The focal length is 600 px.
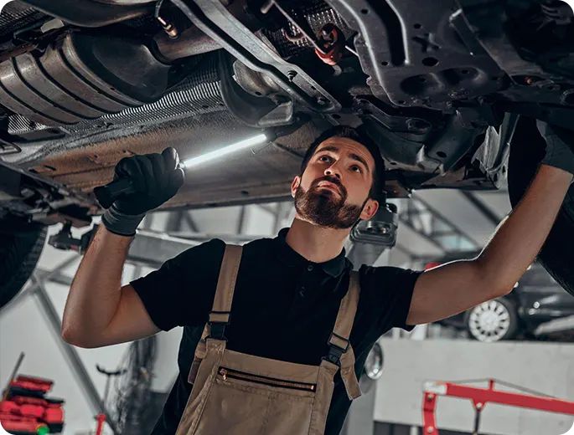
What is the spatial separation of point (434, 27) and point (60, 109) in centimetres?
133

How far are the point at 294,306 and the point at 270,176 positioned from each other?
0.97 metres

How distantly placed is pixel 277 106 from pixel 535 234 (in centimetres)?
90

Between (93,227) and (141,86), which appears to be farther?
(93,227)

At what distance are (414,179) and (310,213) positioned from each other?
2.15ft

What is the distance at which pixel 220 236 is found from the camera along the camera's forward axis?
15.1ft

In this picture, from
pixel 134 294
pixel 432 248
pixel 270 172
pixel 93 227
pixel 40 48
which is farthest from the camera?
pixel 432 248

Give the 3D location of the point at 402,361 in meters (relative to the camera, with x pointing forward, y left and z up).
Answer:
(6.66, -1.28, -1.60)

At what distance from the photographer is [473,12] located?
1.18 meters

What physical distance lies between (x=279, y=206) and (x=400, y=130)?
9753mm

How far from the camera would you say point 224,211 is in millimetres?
11898

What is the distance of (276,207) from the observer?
38.5ft

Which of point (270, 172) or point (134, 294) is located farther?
point (270, 172)

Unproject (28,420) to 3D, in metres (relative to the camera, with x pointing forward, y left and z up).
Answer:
(5.60, 2.40, -1.89)

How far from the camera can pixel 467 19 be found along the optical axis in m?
1.19

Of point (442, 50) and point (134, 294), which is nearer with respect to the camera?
point (442, 50)

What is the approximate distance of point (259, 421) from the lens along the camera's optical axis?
1.49m

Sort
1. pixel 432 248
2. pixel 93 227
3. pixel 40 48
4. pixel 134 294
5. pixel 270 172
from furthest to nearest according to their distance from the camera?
pixel 432 248, pixel 93 227, pixel 270 172, pixel 40 48, pixel 134 294

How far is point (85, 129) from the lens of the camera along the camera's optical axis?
239cm

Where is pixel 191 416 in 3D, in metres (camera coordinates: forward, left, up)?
(1.50, 0.24, -0.50)

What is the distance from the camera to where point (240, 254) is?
1670 mm

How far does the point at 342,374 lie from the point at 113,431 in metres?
6.75

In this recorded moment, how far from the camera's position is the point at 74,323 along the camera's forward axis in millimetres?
1483
